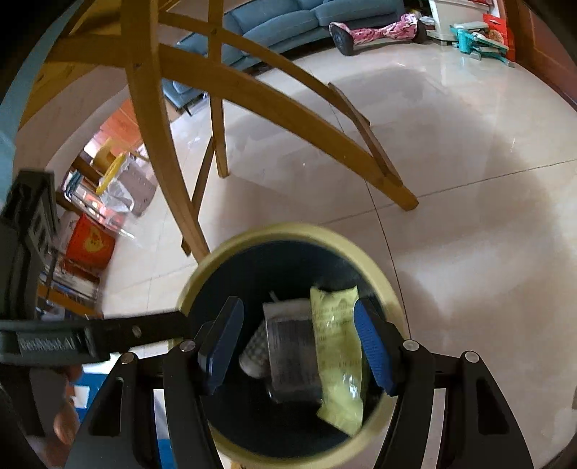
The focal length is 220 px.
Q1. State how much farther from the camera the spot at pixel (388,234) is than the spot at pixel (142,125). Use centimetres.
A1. 28.1

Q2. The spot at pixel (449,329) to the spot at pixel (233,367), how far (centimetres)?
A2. 39.7

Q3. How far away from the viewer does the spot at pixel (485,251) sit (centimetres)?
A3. 36.1

